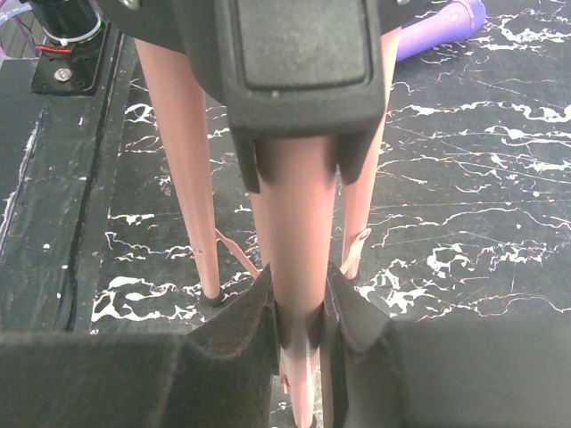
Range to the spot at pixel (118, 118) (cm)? 44.5cm
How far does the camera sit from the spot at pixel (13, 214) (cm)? 38.8cm
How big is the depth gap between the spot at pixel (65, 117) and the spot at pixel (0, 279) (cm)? 8.4cm
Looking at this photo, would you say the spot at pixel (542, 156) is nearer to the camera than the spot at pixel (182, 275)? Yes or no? no
